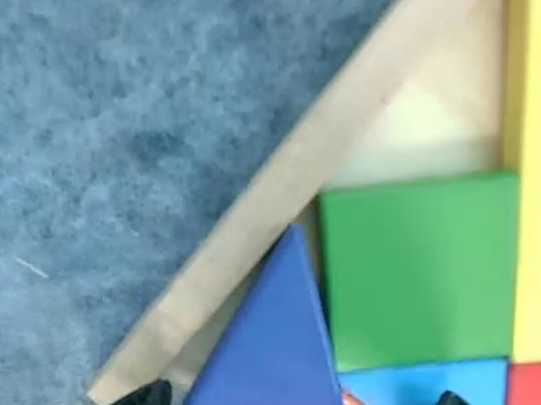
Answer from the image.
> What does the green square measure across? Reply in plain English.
I'd put it at 0.035 meters.
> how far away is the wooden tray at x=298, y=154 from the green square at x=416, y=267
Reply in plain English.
Somewhere around 0.031 meters.
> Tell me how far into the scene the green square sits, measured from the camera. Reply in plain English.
Depth: 0.113 meters.
